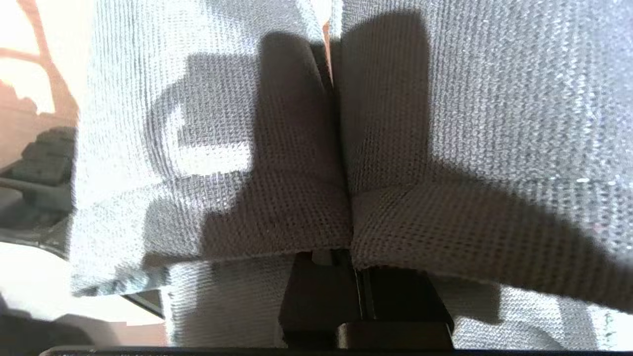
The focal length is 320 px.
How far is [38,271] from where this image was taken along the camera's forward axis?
0.858 feet

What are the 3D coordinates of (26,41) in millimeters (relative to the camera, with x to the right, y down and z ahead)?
(-377, -178, 412)

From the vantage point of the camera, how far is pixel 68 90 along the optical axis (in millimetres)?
439

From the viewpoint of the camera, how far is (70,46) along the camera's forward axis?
16.18 inches

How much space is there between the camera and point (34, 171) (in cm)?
34.1

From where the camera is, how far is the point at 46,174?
33.9 cm

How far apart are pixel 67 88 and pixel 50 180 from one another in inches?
6.86

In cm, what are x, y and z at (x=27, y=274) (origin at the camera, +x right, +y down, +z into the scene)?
(-24.4, 8.1, 26.7)

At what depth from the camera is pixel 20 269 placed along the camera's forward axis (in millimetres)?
262

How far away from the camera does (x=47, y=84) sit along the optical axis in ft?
1.432

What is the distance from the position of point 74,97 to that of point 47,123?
6.4 cm

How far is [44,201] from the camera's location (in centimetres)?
30.8

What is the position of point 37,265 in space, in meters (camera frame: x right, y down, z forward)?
(-0.227, 0.071, 0.256)

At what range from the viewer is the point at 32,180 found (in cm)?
33.1
